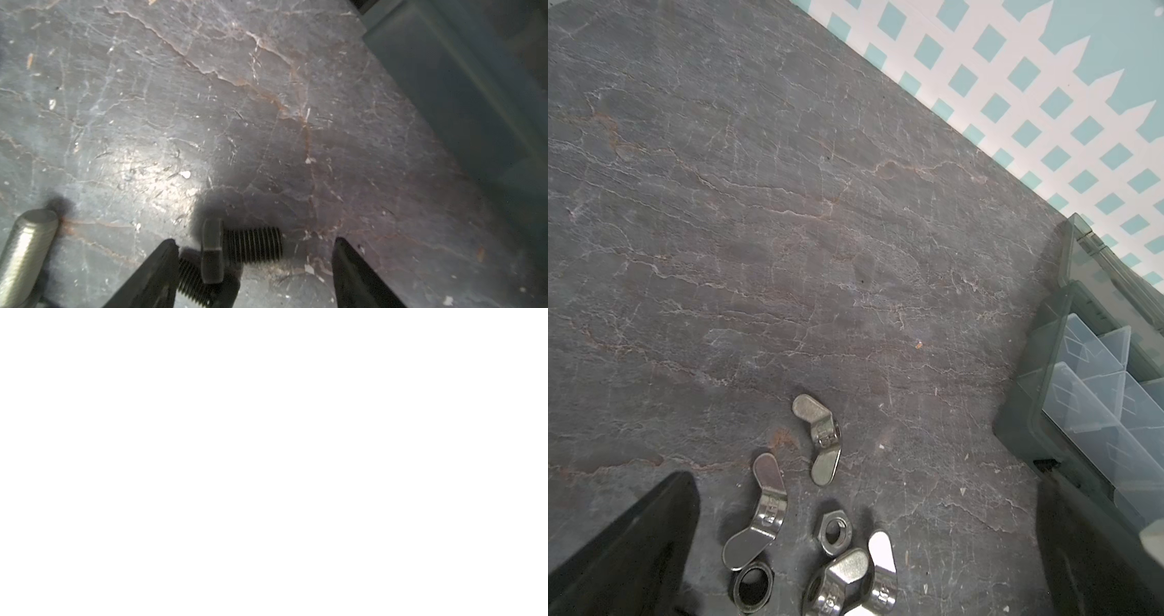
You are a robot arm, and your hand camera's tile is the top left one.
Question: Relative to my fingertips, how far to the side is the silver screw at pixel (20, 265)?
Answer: left 10.3 cm

